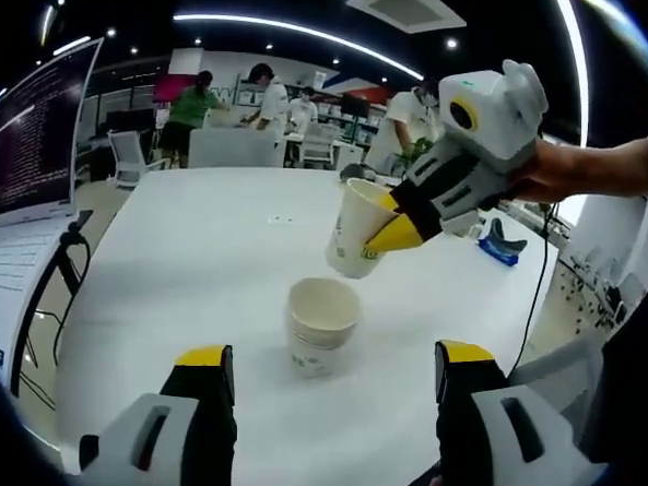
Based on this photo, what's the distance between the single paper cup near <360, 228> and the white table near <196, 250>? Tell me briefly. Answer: From the single paper cup near <360, 228> to the white table near <196, 250> it is 38.4 centimeters.
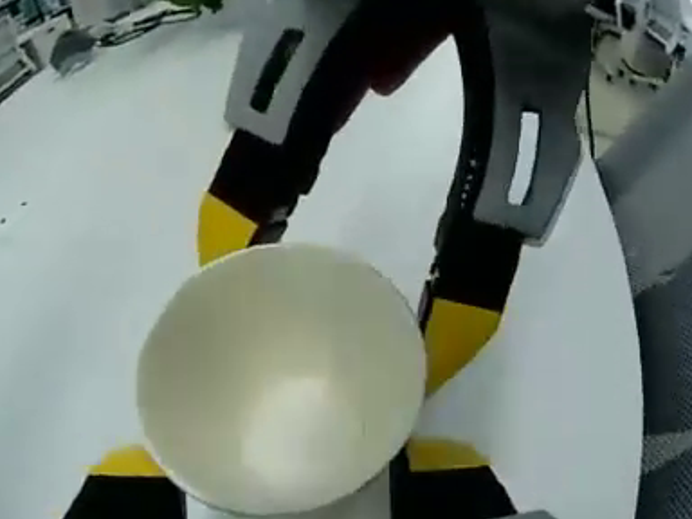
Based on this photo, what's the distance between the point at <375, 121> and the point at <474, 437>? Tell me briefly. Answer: From the point at <375, 121> to the point at <474, 437> it is 30.5 centimeters.
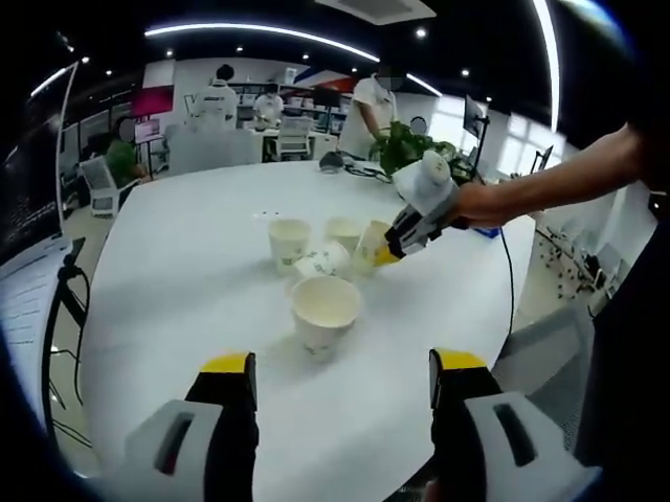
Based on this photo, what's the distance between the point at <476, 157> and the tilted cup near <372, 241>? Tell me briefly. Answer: From the point at <476, 157> to the tilted cup near <372, 241> it is 230.9 centimeters.
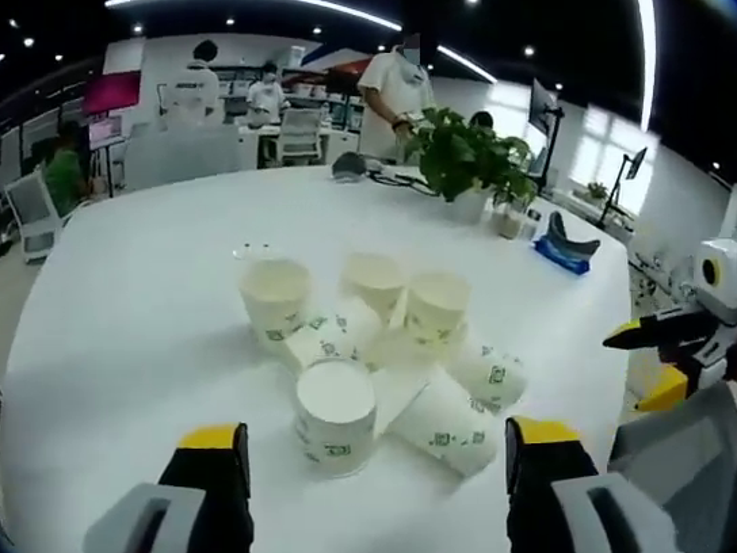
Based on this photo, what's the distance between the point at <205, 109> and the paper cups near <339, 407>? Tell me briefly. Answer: From the point at <205, 109> to the paper cups near <339, 407> it is 238.4 centimeters.
